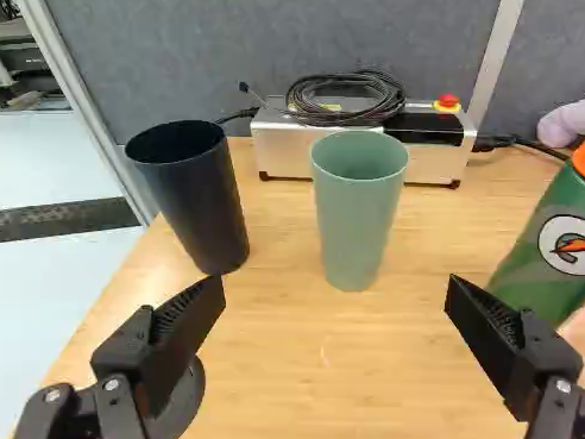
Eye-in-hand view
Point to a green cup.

(357,218)

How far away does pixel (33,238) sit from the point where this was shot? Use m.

1.517 m

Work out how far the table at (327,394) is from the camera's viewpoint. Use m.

0.260 m

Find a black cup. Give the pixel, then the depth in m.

(195,198), 0.284 m

